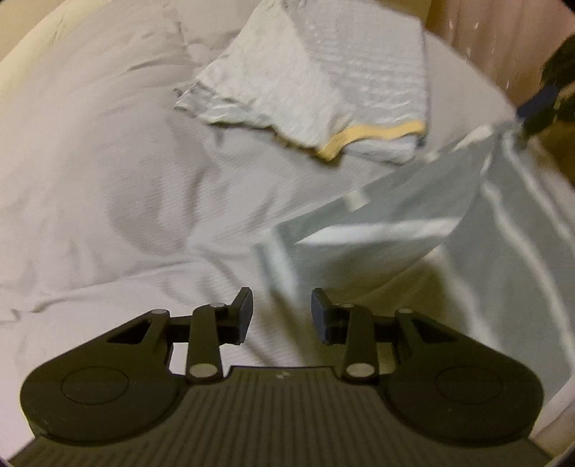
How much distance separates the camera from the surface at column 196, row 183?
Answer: It's about 9.7 inches away.
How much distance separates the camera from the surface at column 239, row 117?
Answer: It's about 9.8 inches away.
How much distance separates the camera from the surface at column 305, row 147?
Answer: It's about 9.0 inches away.
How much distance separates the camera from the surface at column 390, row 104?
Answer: It's about 8.8 inches away.
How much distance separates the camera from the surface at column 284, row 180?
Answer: It's about 9.3 inches away.
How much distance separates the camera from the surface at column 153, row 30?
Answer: It's about 13.5 inches away.
